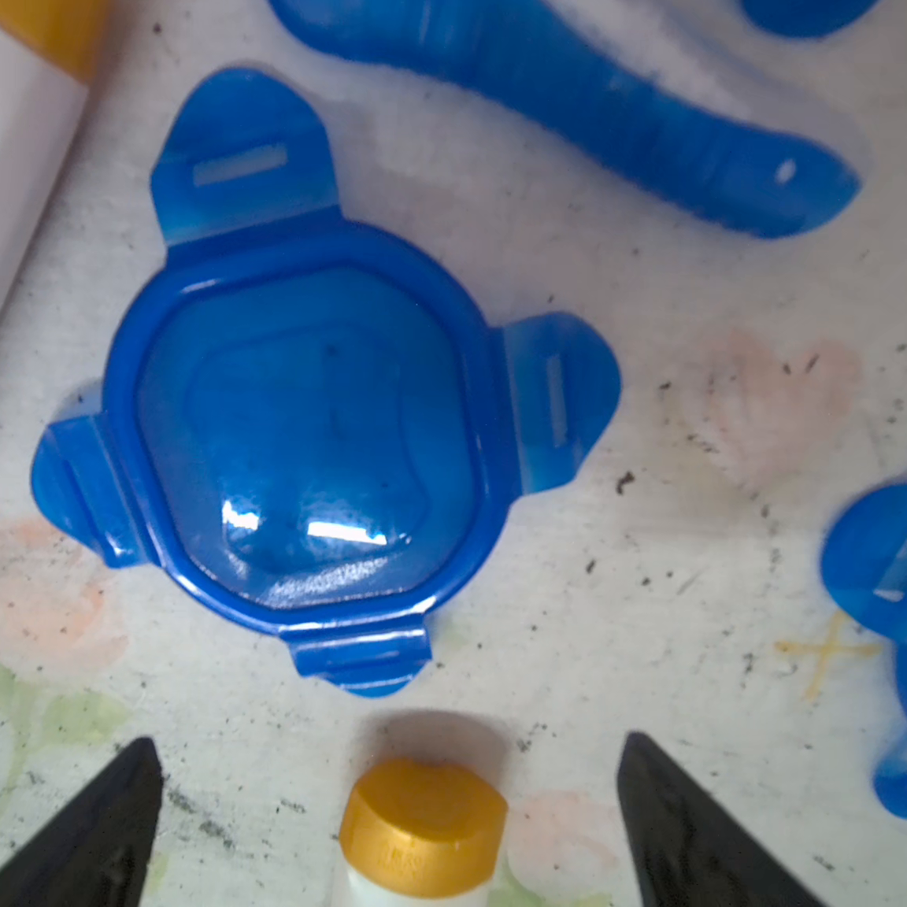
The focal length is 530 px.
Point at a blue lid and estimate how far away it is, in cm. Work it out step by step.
Position in the image: (303, 449)
Edges: (146, 286), (487, 554)
Apparent size = sqrt((487 - 146)**2 + (554 - 286)**2) = 434 px
Physical size ~ 8.9 cm
Distance from the camera = focal length * physical size / apparent size = 530 * 8.9 / 434 = 10.9 cm
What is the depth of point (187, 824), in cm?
16.5
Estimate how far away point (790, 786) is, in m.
0.15
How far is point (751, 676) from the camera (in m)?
0.14
